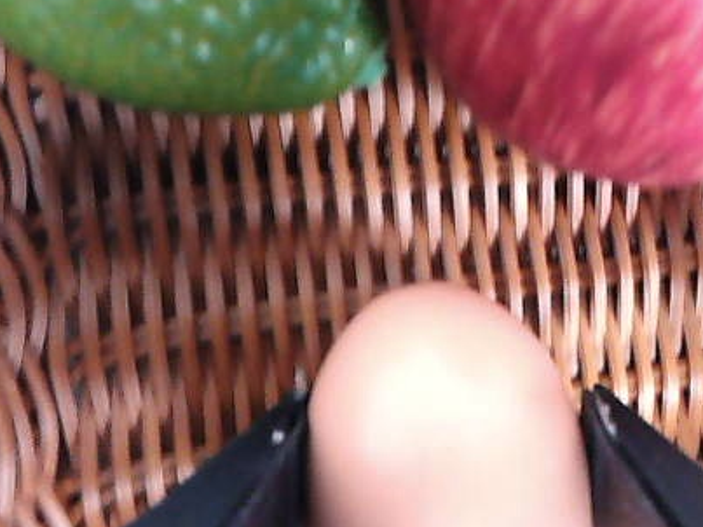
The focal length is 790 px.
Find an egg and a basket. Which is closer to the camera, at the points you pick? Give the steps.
Egg: at (450, 494), depth ≈ 10.4 cm
Basket: at (109, 283), depth ≈ 13.5 cm
Depths: 10.4 < 13.5
Answer: egg
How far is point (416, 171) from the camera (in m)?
0.14
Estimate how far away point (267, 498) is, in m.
0.10
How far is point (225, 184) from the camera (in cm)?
13.7
